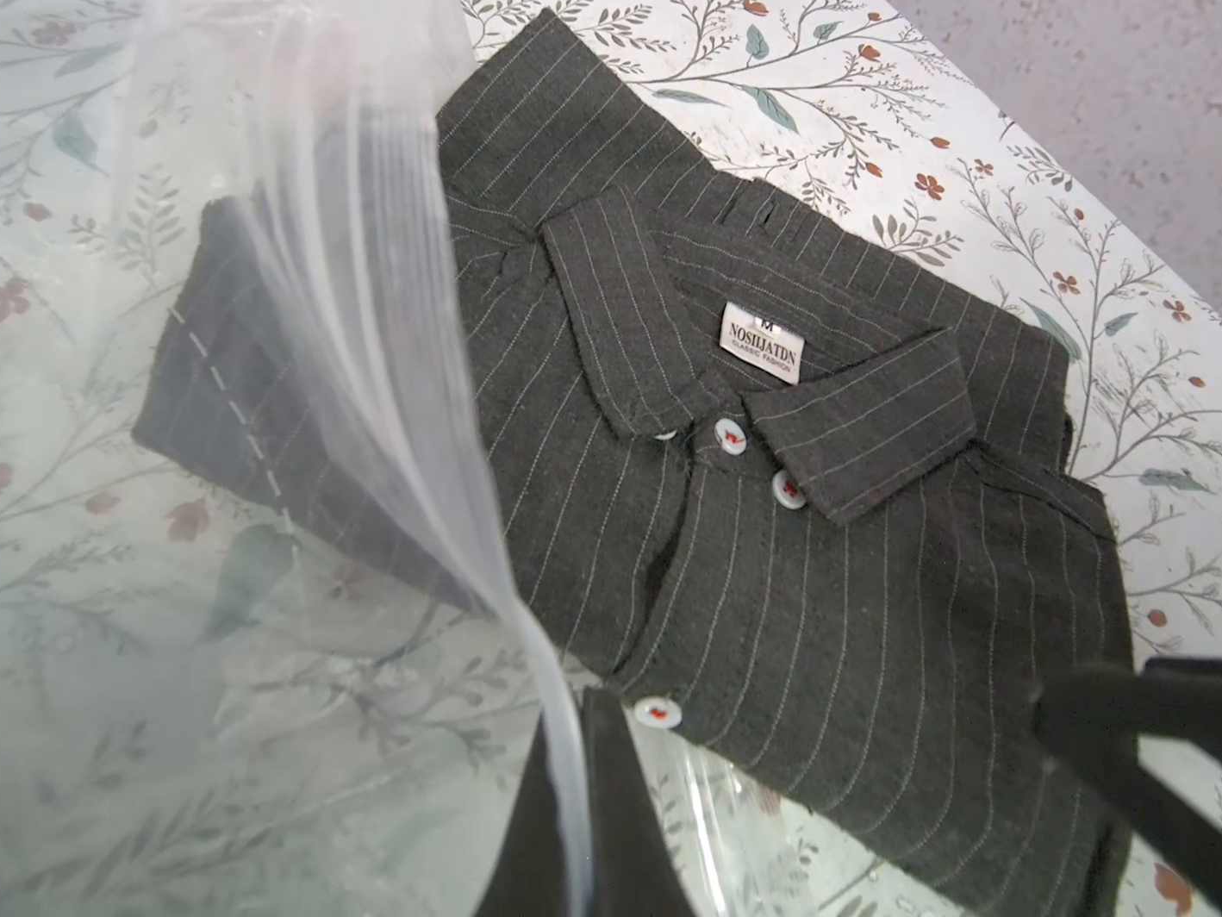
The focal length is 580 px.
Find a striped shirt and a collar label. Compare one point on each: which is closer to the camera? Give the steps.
Striped shirt: at (821, 559), depth ≈ 17.0 cm
Collar label: at (764, 344), depth ≈ 20.8 cm
Depths: 17.0 < 20.8
Closer to the camera: striped shirt
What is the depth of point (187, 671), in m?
0.148
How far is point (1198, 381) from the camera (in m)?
0.266
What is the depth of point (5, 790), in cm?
13.2
